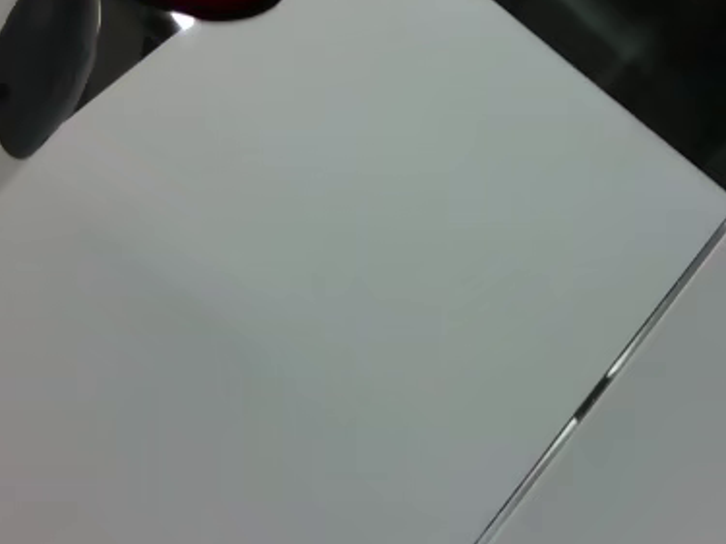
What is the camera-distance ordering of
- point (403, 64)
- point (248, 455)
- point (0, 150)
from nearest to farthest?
point (0, 150) → point (248, 455) → point (403, 64)

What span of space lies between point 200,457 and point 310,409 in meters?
0.074

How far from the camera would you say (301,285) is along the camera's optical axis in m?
0.759

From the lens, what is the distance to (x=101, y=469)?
27.39 inches

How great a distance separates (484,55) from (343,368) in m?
0.255

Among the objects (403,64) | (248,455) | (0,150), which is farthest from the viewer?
(403,64)

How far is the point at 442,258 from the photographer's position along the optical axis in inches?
30.88

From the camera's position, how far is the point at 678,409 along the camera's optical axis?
78.6 cm

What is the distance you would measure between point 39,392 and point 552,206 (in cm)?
35.7

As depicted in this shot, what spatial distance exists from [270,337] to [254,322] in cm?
1.4

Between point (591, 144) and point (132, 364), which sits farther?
point (591, 144)

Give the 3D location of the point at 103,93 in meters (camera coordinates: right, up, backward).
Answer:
(-0.165, 0.114, -0.785)

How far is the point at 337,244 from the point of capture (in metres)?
0.773

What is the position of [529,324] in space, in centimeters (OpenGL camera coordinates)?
(11.2, -3.5, -78.2)

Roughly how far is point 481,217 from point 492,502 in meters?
0.194

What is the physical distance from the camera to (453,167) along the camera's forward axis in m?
0.807

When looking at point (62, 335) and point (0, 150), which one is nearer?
point (0, 150)

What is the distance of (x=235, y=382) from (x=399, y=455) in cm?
11.3

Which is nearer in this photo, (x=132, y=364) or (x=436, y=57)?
(x=132, y=364)

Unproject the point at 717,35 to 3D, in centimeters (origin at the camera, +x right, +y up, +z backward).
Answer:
(67.8, 45.2, -224.0)

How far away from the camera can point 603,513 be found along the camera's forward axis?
756mm

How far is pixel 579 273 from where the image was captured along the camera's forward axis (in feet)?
2.623

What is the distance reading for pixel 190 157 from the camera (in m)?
0.776
